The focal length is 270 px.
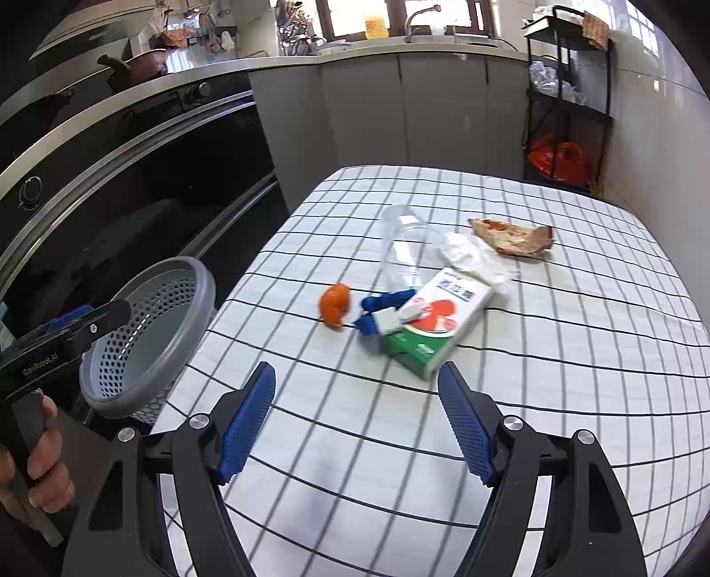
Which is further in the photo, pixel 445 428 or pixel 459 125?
pixel 459 125

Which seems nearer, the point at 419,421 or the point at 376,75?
the point at 419,421

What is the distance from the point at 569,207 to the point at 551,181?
1.459 ft

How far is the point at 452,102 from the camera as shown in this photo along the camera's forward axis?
2.786 feet

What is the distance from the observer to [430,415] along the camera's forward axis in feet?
0.61

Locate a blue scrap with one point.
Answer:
(381,306)

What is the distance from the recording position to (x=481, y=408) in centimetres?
8.0

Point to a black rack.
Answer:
(566, 106)

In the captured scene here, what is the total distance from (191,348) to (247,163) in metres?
0.65

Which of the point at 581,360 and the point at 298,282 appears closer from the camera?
the point at 581,360

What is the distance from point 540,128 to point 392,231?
1.02m

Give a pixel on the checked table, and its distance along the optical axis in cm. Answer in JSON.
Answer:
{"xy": [577, 377], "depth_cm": 17.5}

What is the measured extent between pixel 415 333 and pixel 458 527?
15.0 centimetres

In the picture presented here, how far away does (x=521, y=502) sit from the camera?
0.136 ft

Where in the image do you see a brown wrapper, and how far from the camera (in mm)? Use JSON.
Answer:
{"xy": [514, 235], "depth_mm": 292}

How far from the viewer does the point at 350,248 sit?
341 mm

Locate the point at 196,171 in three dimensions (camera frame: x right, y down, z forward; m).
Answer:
(-0.389, -0.321, 0.526)

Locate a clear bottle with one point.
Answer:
[404,248]

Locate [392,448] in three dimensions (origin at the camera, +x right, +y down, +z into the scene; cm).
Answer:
(2.6, 10.3, 17.4)

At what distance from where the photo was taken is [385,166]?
0.50 m

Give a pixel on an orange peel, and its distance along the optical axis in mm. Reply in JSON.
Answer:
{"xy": [335, 304], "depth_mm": 253}

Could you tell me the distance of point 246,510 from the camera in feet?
0.48

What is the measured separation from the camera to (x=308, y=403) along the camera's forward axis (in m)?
0.21
